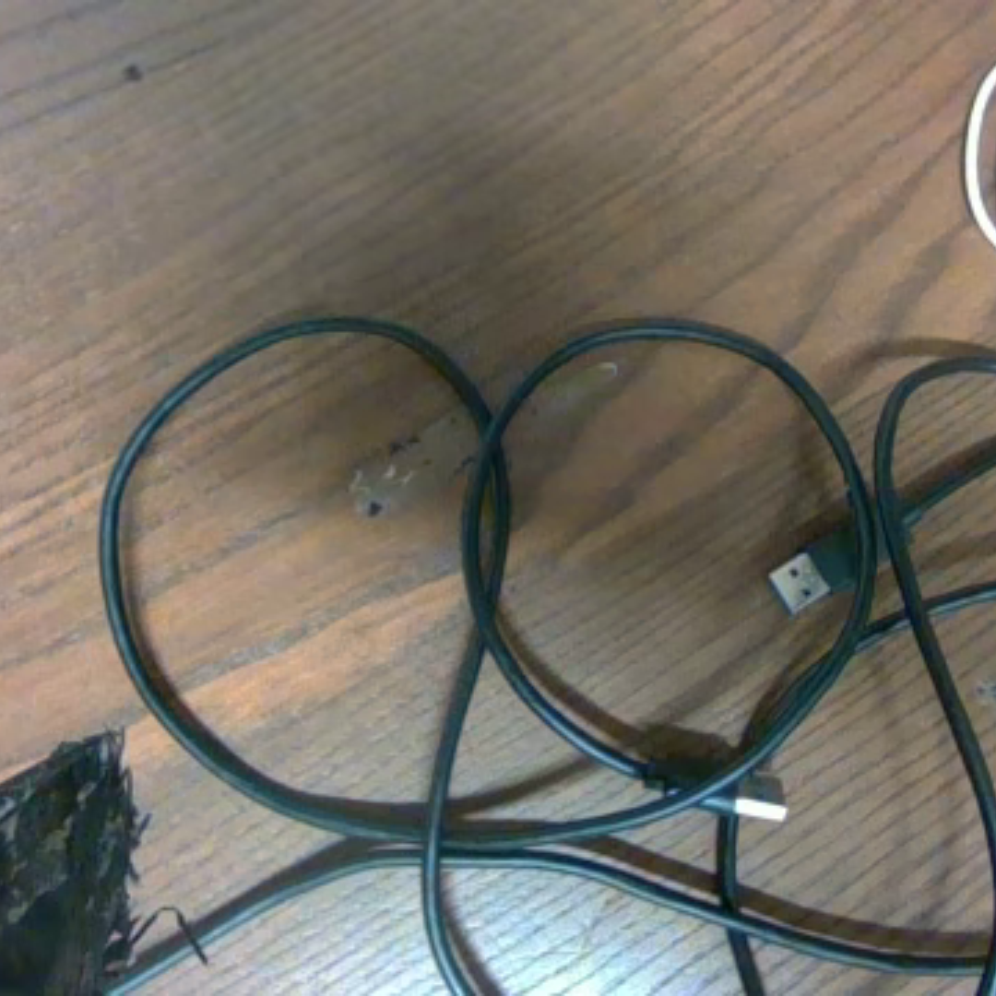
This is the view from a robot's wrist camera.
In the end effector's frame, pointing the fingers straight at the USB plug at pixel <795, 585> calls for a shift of 6.3 cm right and 5.1 cm down.
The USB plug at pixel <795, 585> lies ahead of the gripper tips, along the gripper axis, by 13.8 cm.
